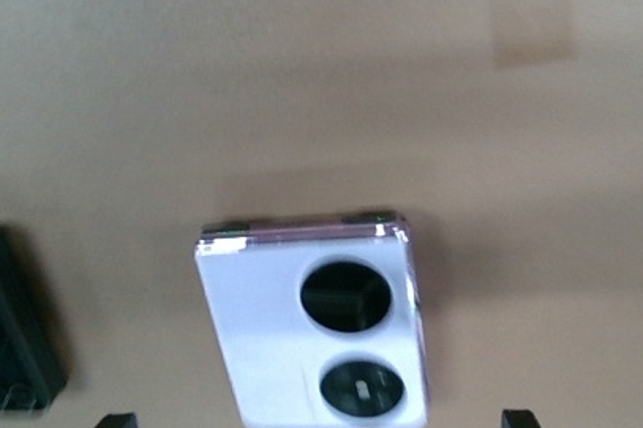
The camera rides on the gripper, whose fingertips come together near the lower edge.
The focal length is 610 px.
> Work out where to send the fingers, relative to themselves, to reach the phone.
left 6 millimetres / up 22 millimetres / forward 45 millimetres
